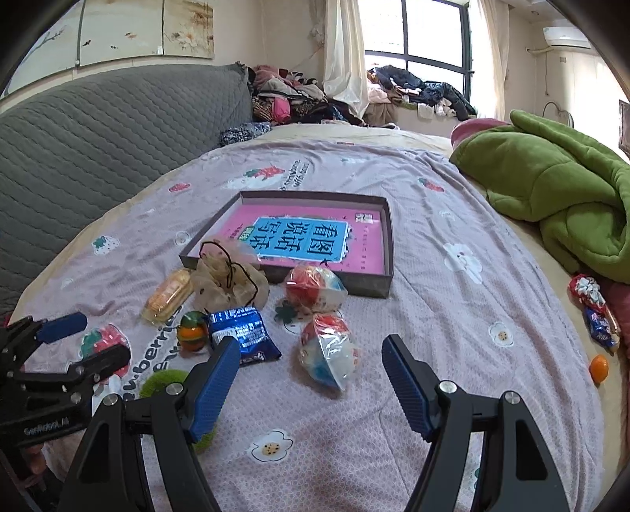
Seen from the camera, the beige drawstring pouch at (x=228, y=284) lies at a depth of 27.8cm.
Looking through the camera, the tangerine at (x=192, y=331) is about 22.2cm away.
Comparing the blue packet at (x=246, y=335) with the yellow snack pack at (x=167, y=297), the object at greater depth is the yellow snack pack.
Comparing how far point (x=425, y=345) and point (x=356, y=103) are from the camera, the nearer is point (x=425, y=345).
